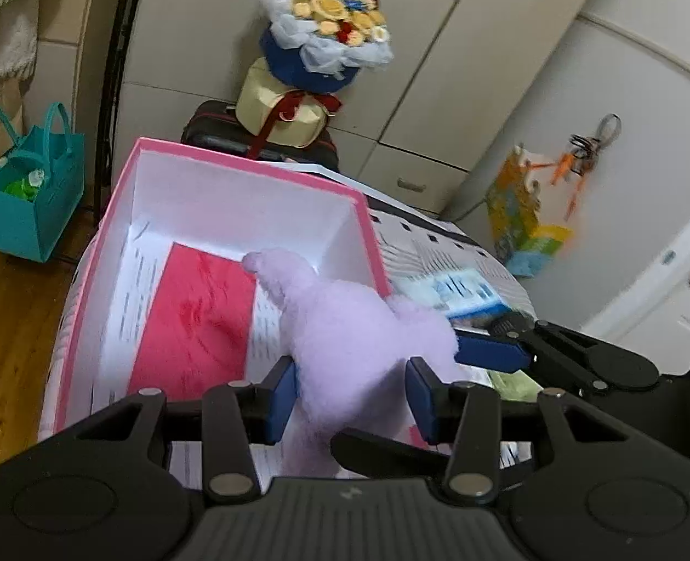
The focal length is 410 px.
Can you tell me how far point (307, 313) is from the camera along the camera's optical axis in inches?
6.13

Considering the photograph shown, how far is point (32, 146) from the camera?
30.53 inches

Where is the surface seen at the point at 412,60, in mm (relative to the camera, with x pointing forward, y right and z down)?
(923, 171, -558)

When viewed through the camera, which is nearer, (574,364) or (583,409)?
(583,409)

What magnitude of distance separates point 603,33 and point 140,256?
3.906 feet

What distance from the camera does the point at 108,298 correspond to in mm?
288

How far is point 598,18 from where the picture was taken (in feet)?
2.64

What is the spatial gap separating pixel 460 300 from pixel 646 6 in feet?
3.21

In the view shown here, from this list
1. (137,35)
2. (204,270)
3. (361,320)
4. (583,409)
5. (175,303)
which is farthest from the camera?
(137,35)

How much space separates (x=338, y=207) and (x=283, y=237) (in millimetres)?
64

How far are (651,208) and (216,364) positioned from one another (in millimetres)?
836

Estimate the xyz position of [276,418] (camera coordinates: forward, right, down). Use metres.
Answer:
(0.111, -0.019, 0.039)

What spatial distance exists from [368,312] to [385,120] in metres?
1.01

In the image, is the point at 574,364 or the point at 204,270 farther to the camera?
the point at 204,270

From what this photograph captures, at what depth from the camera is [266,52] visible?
66.7 centimetres

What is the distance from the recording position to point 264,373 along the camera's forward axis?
333 millimetres

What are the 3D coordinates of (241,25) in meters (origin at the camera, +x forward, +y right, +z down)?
(0.779, -0.237, -0.577)

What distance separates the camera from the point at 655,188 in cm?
65.0

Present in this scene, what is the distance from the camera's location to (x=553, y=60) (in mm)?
975

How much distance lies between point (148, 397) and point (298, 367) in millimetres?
65

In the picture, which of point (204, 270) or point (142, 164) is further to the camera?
point (204, 270)

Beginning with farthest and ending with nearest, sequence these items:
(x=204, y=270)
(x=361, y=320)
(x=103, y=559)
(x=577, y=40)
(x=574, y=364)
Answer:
(x=577, y=40)
(x=204, y=270)
(x=574, y=364)
(x=361, y=320)
(x=103, y=559)

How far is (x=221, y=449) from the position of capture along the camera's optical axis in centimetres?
7.1
